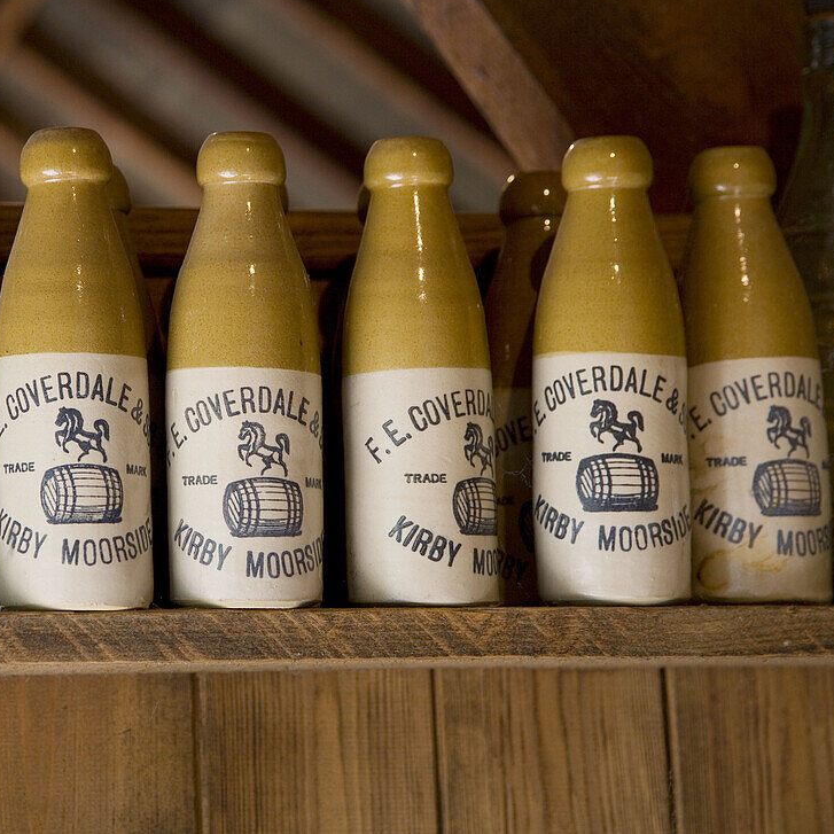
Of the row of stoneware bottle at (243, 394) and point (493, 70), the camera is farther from point (493, 70).
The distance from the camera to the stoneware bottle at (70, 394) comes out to 30.7 in.
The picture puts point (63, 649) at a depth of 29.5 in.
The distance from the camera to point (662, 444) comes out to 31.6 in.
